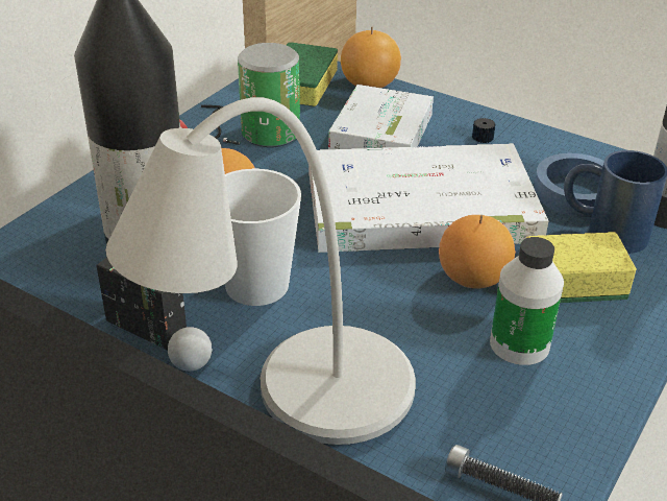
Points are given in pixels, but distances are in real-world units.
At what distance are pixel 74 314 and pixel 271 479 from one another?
1.411 feet

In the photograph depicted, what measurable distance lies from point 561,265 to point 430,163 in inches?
9.06

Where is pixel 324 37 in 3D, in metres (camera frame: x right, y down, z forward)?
(-0.023, -0.552, 2.432)

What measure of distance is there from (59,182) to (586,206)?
2.174 ft

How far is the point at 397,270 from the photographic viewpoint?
3.222 feet

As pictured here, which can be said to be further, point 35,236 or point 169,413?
point 35,236

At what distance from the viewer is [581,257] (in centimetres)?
93.8

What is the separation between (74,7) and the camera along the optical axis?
44.87 inches

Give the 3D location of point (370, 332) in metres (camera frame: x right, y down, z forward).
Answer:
(0.035, 0.077, 0.880)

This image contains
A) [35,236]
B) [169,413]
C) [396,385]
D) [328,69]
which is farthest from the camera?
[328,69]

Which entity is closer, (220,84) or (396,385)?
(396,385)

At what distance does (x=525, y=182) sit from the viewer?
106.2 cm

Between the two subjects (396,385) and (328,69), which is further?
(328,69)

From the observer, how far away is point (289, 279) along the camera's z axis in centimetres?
94.9

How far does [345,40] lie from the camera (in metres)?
2.53

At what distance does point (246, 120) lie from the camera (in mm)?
1158

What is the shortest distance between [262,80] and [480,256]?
0.36 m

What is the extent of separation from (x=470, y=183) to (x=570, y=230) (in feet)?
0.40

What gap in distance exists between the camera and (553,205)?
106.9cm

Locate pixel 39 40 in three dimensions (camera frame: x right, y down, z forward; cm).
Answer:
(-34.7, -24.7, 111.0)

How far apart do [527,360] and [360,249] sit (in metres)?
0.23

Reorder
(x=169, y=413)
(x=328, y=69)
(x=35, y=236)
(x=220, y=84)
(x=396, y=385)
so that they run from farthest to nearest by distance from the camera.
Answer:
(x=220, y=84) > (x=328, y=69) > (x=35, y=236) > (x=396, y=385) > (x=169, y=413)

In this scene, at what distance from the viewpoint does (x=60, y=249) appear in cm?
100.3
